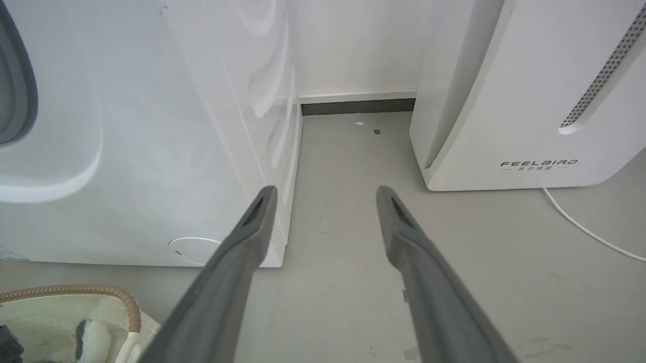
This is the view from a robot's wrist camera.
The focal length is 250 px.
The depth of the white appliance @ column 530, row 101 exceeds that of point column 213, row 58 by 15 cm.
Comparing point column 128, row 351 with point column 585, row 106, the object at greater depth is point column 585, row 106.
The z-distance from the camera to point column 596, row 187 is 53 cm.
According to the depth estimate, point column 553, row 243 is 46 cm from the camera.
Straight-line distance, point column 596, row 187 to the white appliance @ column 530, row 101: 37 cm.
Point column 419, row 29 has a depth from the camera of 61 cm.
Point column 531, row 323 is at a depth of 38 cm.
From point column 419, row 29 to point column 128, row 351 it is 80 cm.
